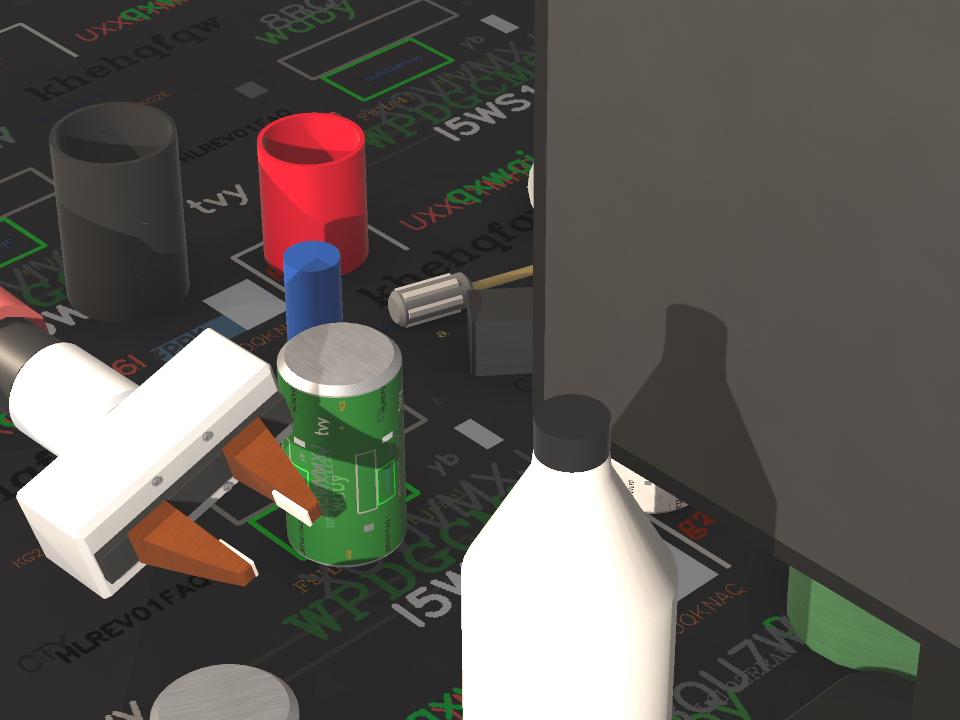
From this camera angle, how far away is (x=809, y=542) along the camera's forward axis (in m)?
1.212

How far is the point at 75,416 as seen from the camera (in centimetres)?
129.8

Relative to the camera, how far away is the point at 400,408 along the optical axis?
1.393m

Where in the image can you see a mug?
(120, 211)

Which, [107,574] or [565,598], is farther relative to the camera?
[107,574]

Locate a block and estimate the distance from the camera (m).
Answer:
(500, 331), 1.558 m

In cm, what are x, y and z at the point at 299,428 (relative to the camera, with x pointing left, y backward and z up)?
(9.5, -137.9, -3.6)

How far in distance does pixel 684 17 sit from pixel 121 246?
1.839ft

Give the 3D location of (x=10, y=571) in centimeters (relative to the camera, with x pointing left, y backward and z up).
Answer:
(25.5, -142.8, -11.5)

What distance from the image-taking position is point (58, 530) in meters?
1.251

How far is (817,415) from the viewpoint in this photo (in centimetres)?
117.1

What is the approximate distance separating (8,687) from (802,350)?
463mm

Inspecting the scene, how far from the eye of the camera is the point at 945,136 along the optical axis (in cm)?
104.6

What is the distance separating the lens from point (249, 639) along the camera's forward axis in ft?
4.533

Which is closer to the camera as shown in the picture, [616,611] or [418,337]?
[616,611]

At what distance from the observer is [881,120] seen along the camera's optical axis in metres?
1.068

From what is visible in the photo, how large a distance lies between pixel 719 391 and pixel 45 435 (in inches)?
13.54

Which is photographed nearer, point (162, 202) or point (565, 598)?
point (565, 598)

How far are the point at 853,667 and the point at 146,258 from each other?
0.515 meters
